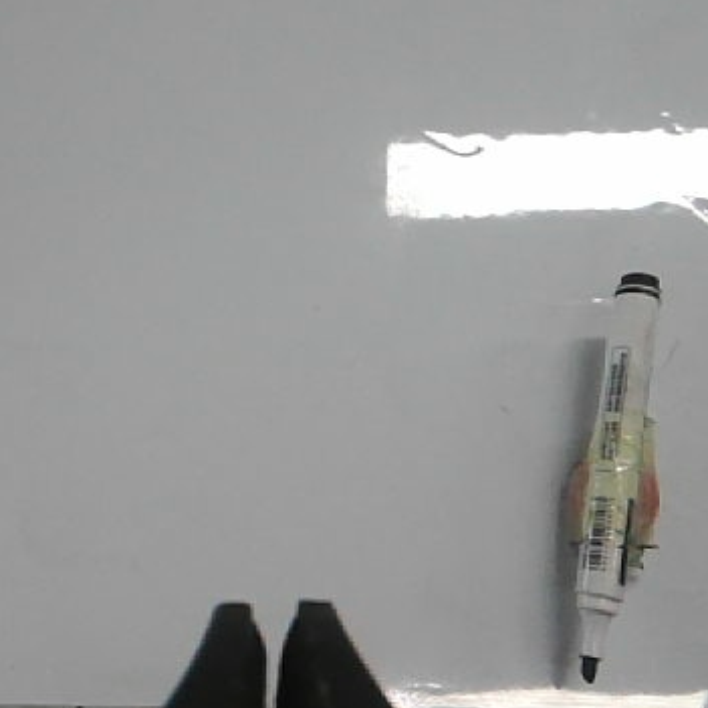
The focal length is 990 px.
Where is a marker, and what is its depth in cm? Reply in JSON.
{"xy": [616, 481], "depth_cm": 31.9}
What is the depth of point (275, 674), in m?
0.280
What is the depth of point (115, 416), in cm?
35.4
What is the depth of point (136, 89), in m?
0.401
